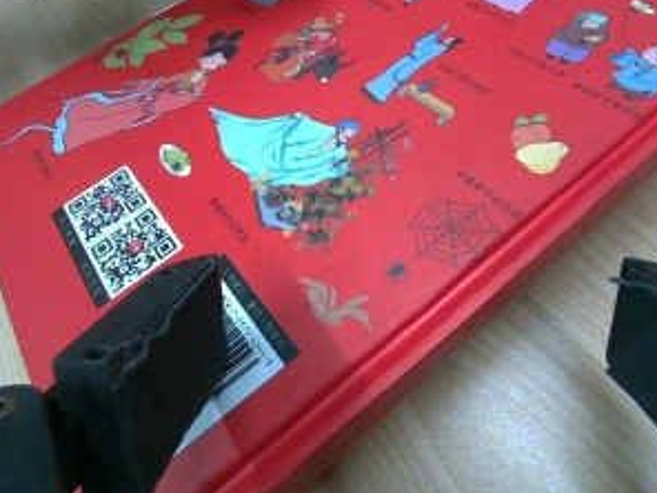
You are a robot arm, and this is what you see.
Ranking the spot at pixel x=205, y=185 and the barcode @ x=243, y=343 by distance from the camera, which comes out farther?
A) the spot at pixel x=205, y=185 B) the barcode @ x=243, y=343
A
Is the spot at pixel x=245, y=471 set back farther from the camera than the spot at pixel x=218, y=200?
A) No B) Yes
A
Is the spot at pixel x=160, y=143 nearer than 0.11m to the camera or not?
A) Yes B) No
B
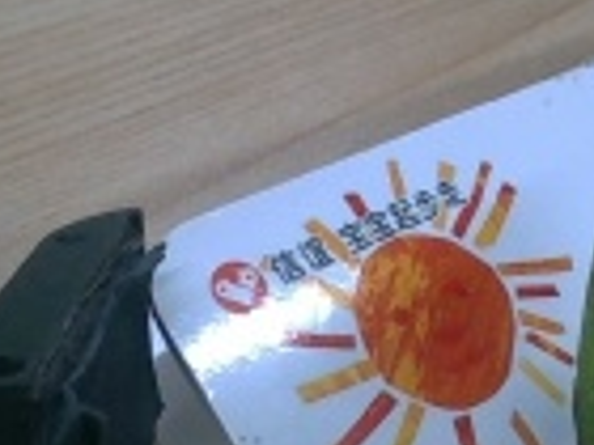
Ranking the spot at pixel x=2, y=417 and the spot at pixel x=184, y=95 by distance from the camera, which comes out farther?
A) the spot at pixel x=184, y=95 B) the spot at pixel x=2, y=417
A
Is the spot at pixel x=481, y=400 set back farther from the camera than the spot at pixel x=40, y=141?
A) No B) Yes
A
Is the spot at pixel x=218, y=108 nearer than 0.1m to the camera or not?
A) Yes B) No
B
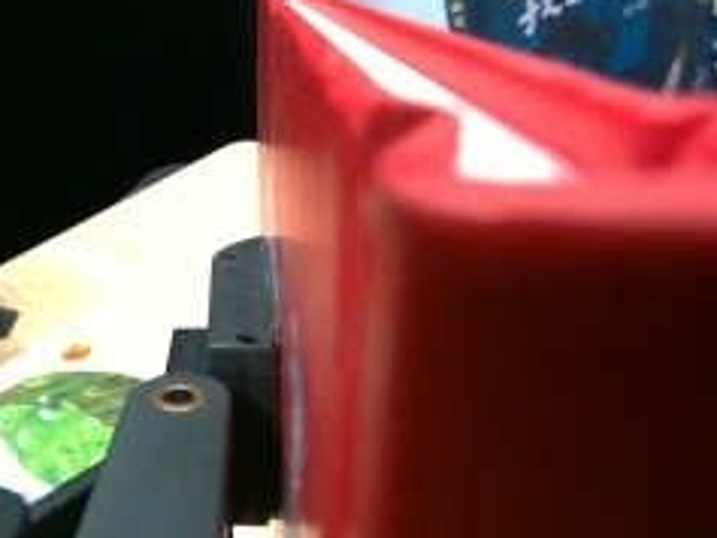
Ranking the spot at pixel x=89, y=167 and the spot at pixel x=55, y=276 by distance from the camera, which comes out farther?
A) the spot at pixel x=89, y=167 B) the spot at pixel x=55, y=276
A
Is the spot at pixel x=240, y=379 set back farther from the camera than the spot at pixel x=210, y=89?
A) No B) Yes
A
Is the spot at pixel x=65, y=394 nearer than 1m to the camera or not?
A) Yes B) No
A
